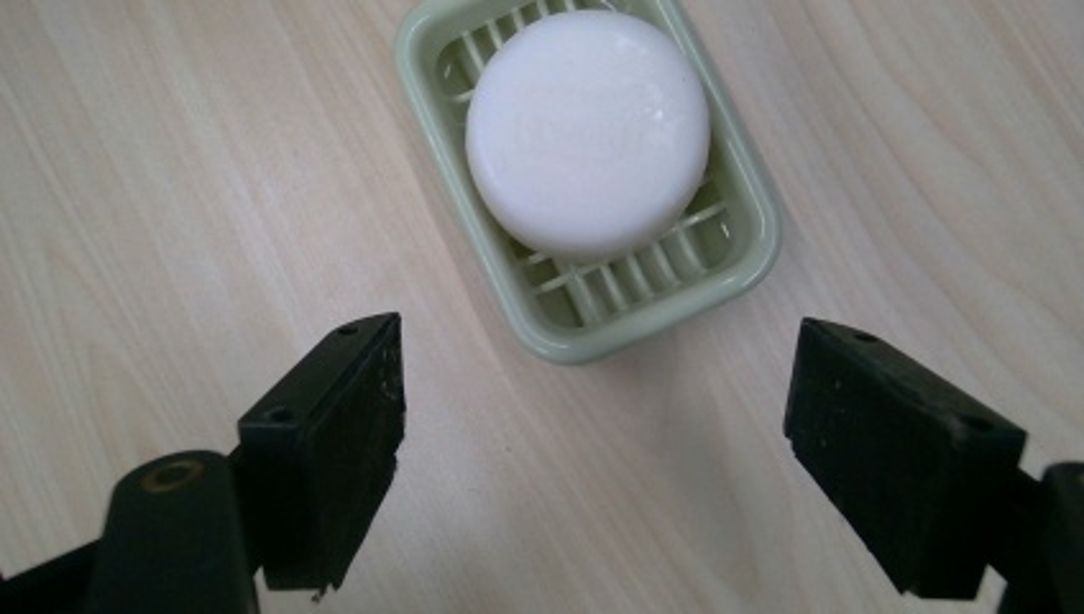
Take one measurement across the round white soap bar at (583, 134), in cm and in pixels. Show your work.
Actual size ≈ 6.2 cm
Edges: (470, 151), (708, 117)
Apparent size = sqrt((708 - 470)^2 + (151 - 117)^2) = 240 px
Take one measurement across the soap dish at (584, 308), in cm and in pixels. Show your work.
Actual size ≈ 8.5 cm
Edges: (455, 205), (721, 85)
Apparent size = sqrt((721 - 455)^2 + (205 - 85)^2) = 292 px
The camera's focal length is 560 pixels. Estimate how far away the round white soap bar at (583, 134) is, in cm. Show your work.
Depth = focal length * actual size / apparent size = 560 * 6.2 / 240 = 14.5 cm
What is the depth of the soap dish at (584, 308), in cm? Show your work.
Depth = focal length * actual size / apparent size = 560 * 8.5 / 292 = 16.3 cm
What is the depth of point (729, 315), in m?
0.190
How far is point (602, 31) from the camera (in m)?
0.141
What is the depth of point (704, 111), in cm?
14.2
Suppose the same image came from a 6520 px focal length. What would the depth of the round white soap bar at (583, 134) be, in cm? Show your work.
Depth = focal length * actual size / apparent size = 6520 * 6.2 / 240 = 168.4 cm
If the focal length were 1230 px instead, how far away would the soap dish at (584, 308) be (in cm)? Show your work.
Depth = focal length * actual size / apparent size = 1230 * 8.5 / 292 = 35.8 cm
